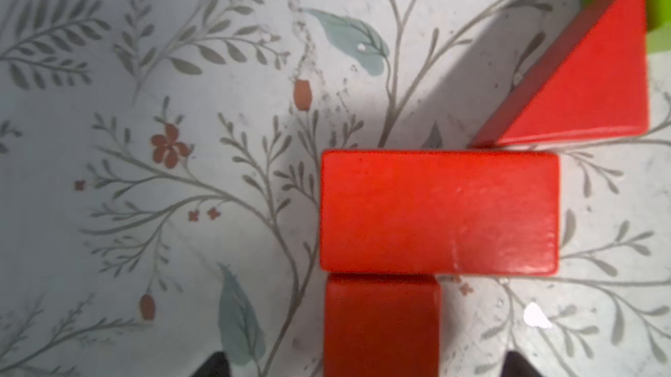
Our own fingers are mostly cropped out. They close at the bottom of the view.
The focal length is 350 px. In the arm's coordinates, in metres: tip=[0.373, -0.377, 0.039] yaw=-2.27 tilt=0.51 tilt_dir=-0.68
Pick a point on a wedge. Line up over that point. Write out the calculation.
Wedge: at (587, 88)
Spot straight below the gripper: (364, 368)
Offset right in the image ≈ 0.056 m
Offset up in the image ≈ 0.069 m
Image right, in the arm's axes = (cos(yaw), sin(yaw)) = (cos(-2.27), sin(-2.27)) = (-0.644, -0.765)
Image up, in the arm's axes = (-sin(yaw), cos(yaw)) = (0.765, -0.644)
Move = offset right · image right + offset up · image up = 0.056 · (-0.644, -0.765) + 0.069 · (0.765, -0.644) = (0.017, -0.087) m
Target = tip + move = (0.373, -0.377) + (0.017, -0.087) = (0.390, -0.464) m
Length of the move = √(0.017² + (-0.087)²) = 0.089 m
Lined up to begin with (within 0.02 m)? 0.089 ≥ 0.02, so no
